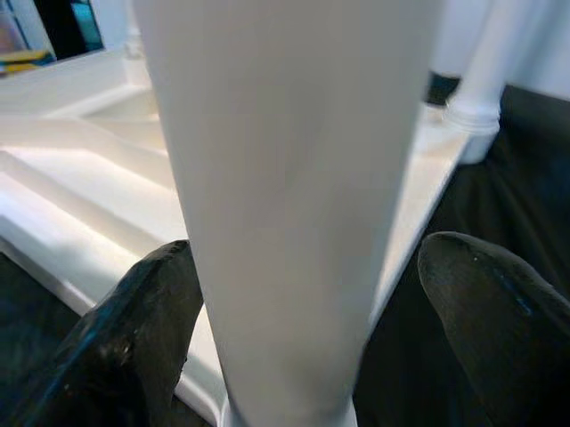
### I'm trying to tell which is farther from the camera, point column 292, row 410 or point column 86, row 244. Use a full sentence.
Comparing point column 86, row 244 and point column 292, row 410, the more distant object is point column 86, row 244.

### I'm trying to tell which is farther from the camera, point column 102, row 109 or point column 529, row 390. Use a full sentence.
Comparing point column 529, row 390 and point column 102, row 109, the more distant object is point column 102, row 109.

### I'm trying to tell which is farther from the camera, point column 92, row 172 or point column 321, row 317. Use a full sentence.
Comparing point column 321, row 317 and point column 92, row 172, the more distant object is point column 92, row 172.

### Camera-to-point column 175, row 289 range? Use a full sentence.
The depth at point column 175, row 289 is 2.8 inches.

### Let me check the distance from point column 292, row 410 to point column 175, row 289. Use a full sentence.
Taking depth into account, point column 292, row 410 and point column 175, row 289 are 1.5 inches apart.

